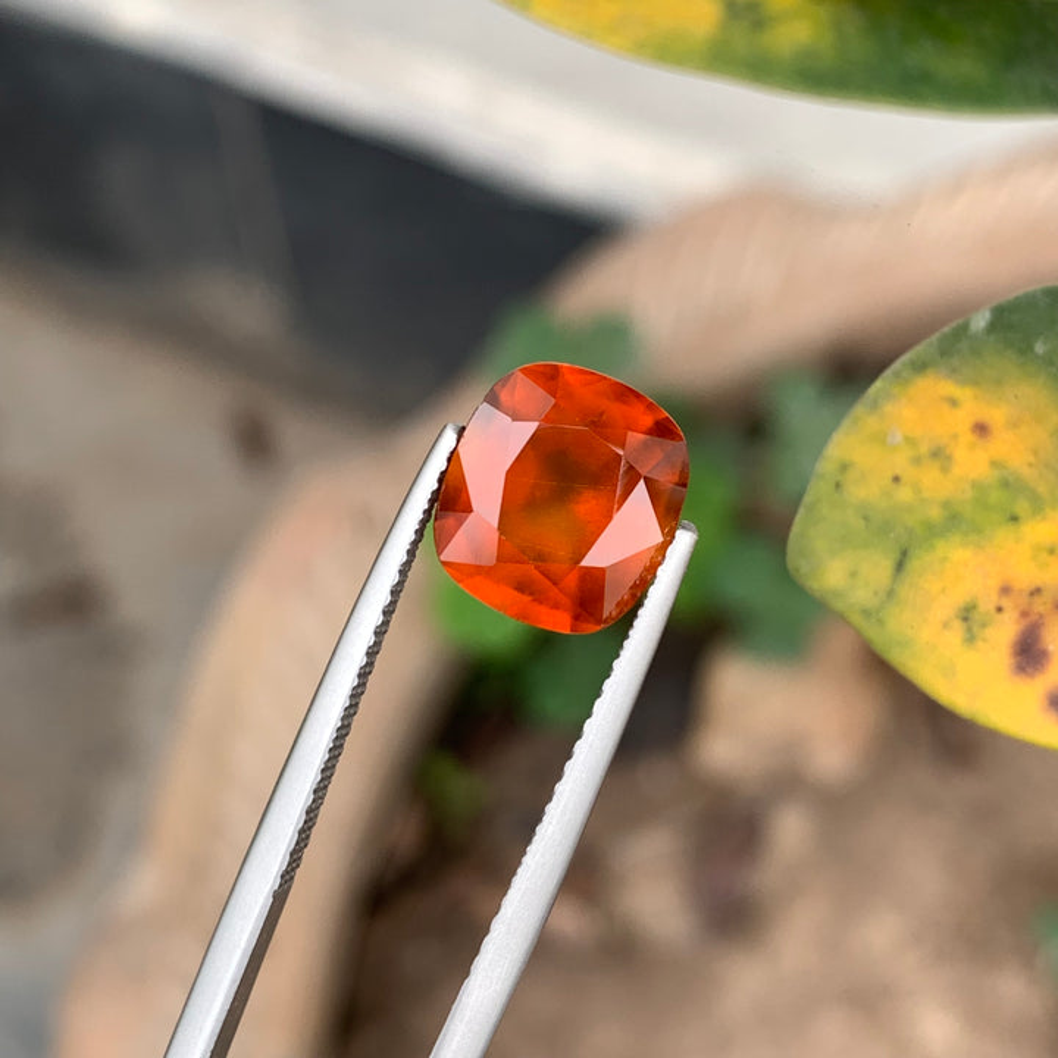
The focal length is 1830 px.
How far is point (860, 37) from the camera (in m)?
0.084
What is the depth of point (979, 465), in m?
0.077
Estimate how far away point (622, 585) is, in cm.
7.4
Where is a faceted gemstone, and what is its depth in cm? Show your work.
Location: (560, 498)
Opposite edges: (510, 616), (610, 378)
Size in pixels = √((610 − 510)² + (616 − 378)²) = 258 px
Real size ≈ 1.1 cm
Distance = focal length × real size ÷ size in pixels = 1830 × 1.1 ÷ 258 = 7.8 cm
